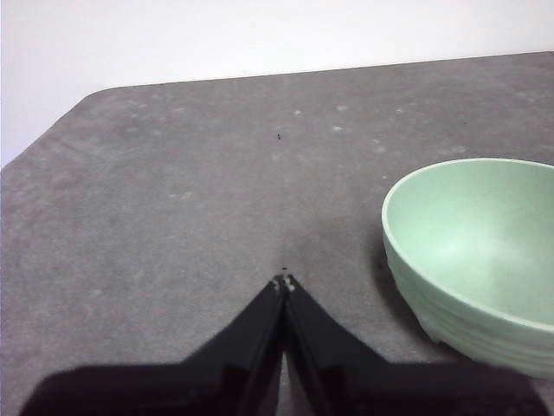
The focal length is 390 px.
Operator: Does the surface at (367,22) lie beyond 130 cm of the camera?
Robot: no
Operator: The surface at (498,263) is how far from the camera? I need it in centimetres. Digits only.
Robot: 28.1
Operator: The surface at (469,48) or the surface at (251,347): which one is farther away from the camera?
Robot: surface at (469,48)
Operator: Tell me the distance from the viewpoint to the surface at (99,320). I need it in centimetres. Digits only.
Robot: 28.2
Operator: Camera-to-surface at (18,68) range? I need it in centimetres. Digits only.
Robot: 71.1
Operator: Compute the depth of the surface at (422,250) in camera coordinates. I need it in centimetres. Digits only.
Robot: 27.8
